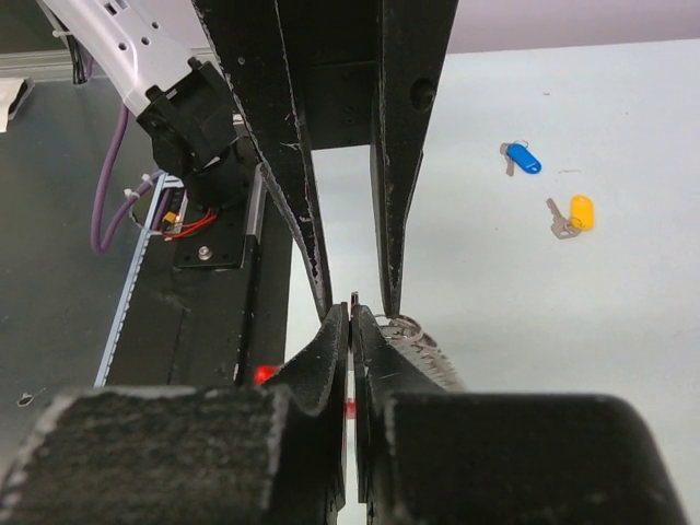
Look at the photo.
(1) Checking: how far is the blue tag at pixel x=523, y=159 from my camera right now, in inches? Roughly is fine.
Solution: 19 inches
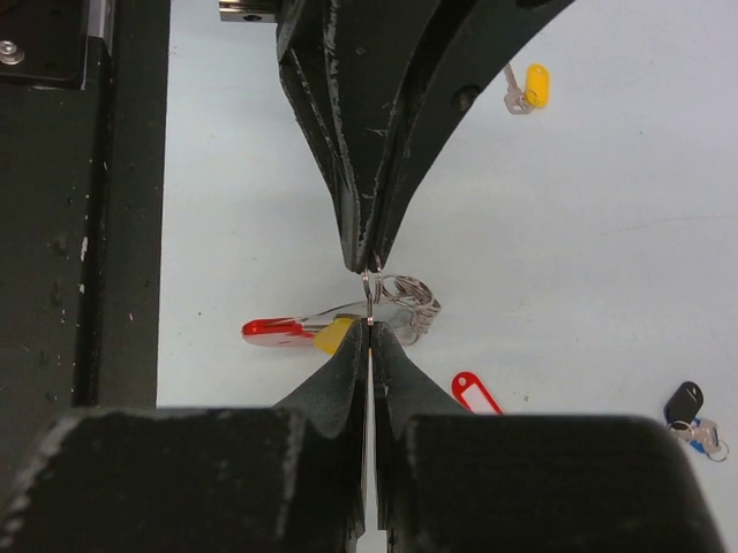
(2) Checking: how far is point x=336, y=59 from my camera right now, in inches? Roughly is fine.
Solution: 4 inches
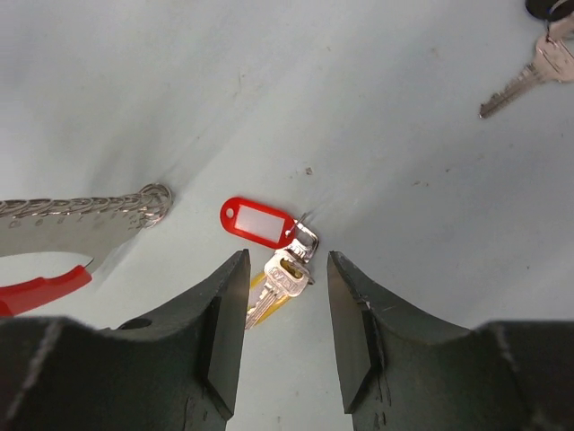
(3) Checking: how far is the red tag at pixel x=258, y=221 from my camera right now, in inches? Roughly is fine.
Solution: 8 inches
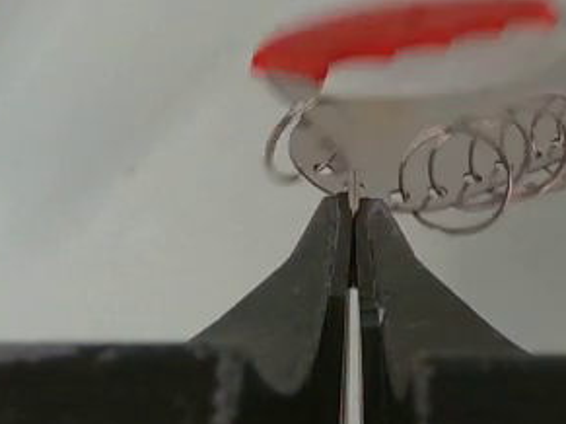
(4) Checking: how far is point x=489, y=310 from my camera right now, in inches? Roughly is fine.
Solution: 10 inches
